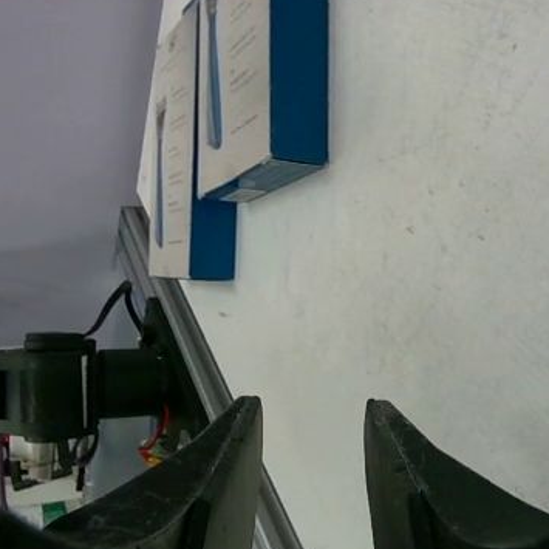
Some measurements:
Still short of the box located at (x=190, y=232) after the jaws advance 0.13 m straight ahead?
Yes.
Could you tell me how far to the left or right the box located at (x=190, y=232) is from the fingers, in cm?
That's 8.1 cm to the left.
